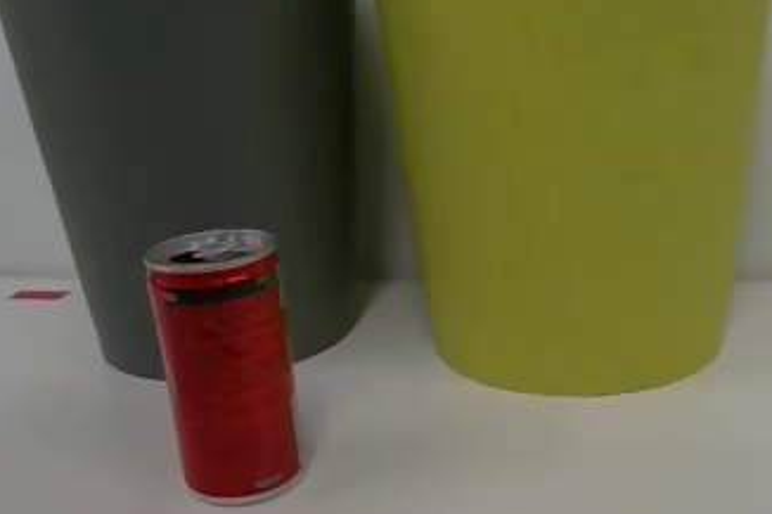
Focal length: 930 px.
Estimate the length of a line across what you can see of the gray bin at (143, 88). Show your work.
Real span: about 16.4 cm
Edge pixels: (45, 164), (352, 137)
Span in the image = sqrt((352 - 45)^2 + (164 - 137)^2) = 308 px
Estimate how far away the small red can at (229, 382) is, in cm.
38.1
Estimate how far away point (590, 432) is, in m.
0.42
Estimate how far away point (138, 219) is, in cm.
47.2
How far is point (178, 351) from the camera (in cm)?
35.9
